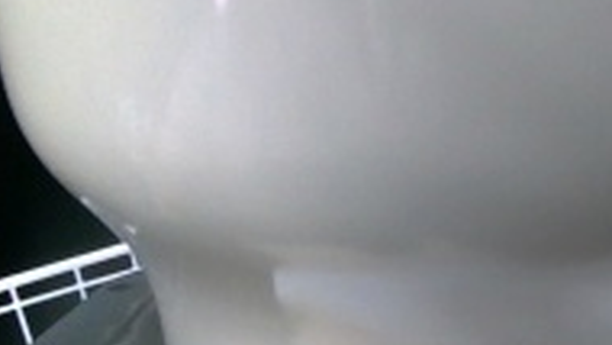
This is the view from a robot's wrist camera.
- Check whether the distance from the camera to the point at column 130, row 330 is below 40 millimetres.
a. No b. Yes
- a. No
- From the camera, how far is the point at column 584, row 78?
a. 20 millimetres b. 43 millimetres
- b. 43 millimetres
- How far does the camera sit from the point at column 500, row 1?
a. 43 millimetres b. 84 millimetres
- a. 43 millimetres
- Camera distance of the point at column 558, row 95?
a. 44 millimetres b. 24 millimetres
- a. 44 millimetres
